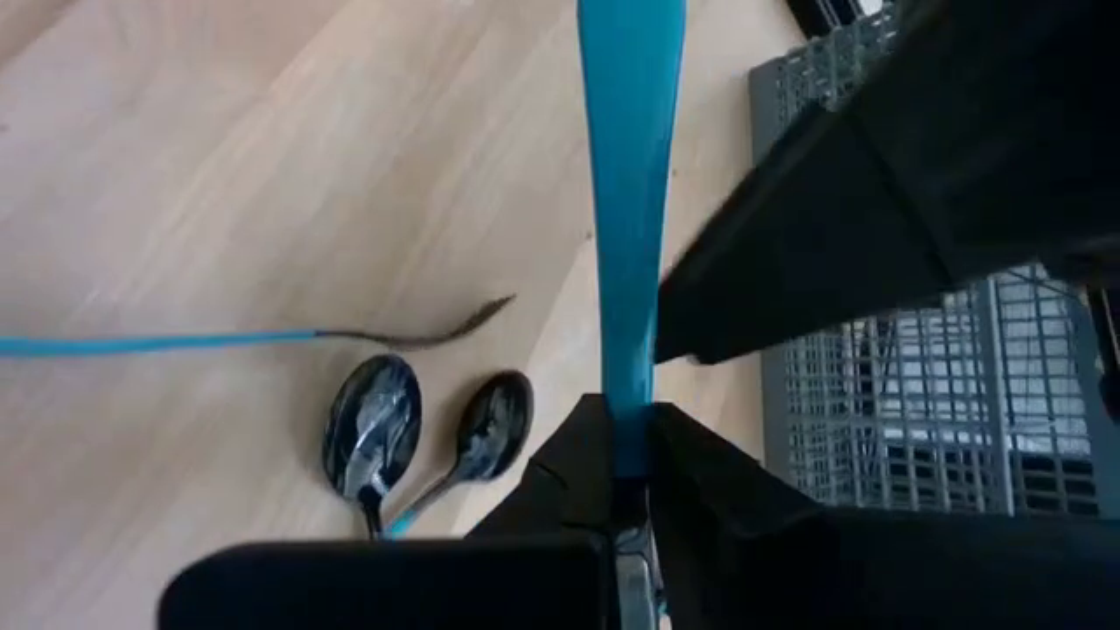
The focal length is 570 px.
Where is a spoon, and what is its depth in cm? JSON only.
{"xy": [371, 438], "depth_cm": 18.1}
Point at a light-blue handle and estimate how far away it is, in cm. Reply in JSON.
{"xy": [632, 28], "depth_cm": 7.0}
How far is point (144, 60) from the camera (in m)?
0.164
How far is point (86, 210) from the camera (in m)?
0.153
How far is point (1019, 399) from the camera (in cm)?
33.7
